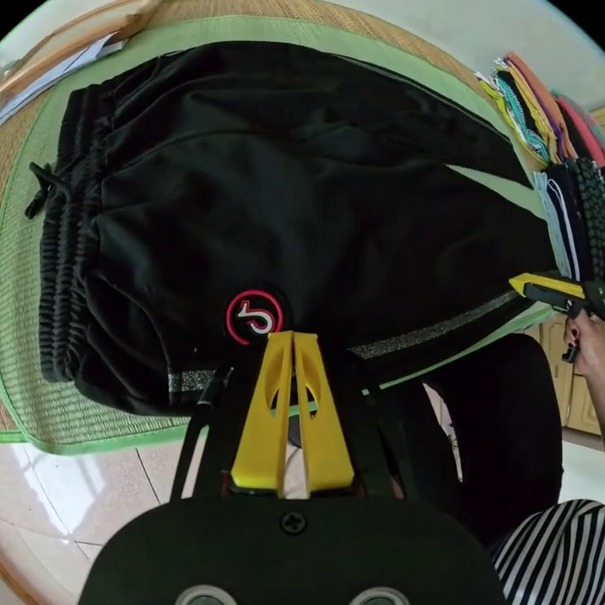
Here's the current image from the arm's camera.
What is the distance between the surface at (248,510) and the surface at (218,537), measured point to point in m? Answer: 0.010 m
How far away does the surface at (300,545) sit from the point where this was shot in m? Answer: 0.033 m
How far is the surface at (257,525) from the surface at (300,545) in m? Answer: 0.011 m
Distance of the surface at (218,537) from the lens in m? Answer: 0.033 m
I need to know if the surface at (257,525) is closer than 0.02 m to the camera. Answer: no
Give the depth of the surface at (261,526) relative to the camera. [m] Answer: 0.037 m
